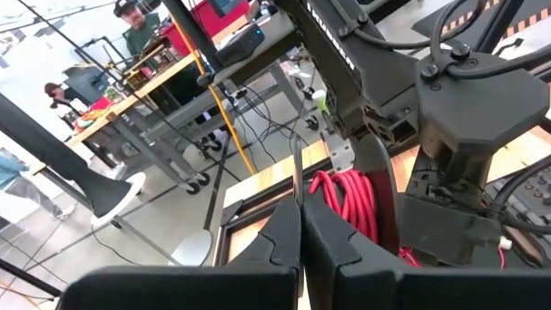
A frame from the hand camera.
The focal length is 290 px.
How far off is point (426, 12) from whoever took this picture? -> 2.782 meters
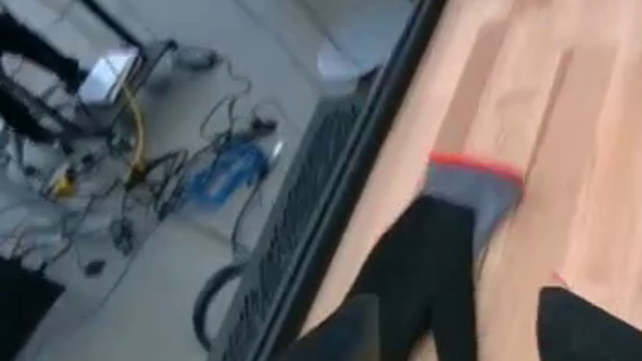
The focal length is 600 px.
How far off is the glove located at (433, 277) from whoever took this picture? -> 0.369 meters
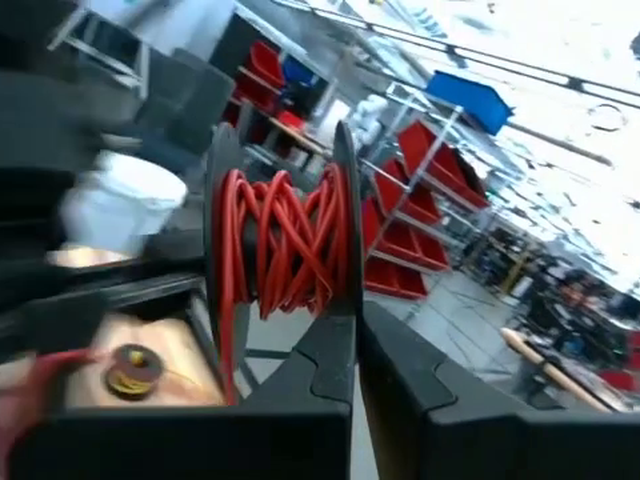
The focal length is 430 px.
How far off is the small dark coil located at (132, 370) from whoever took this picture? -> 0.522 meters
